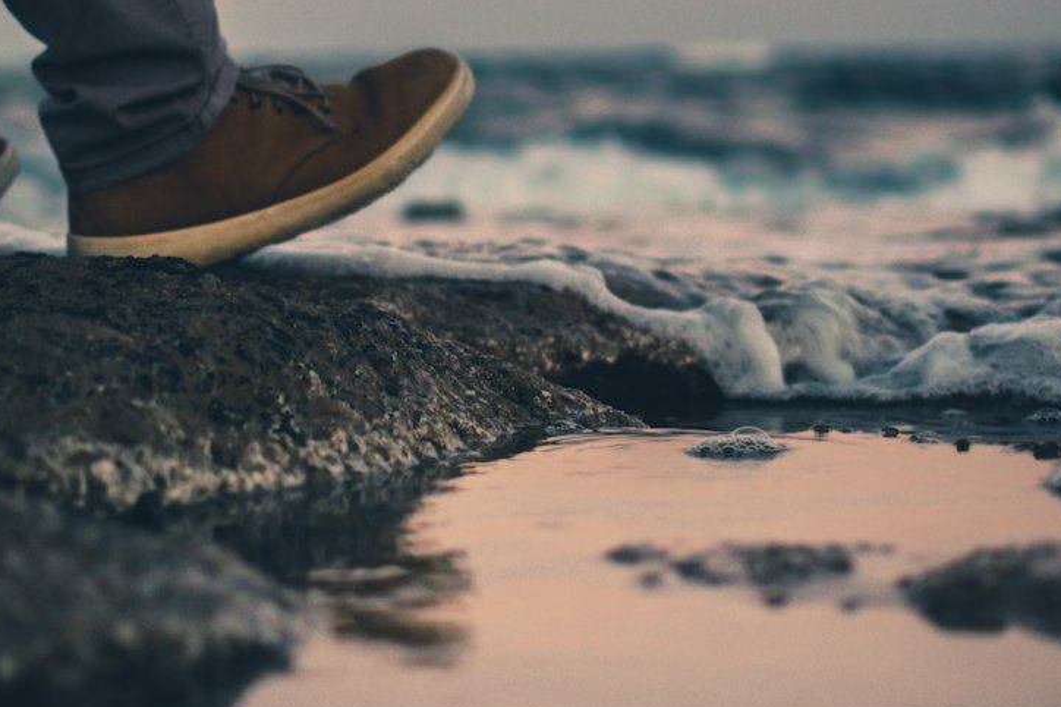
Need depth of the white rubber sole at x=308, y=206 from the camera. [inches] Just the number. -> 60.1
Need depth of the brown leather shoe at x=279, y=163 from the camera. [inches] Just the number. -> 59.9
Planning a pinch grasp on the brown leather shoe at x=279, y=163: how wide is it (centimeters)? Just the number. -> 11.3
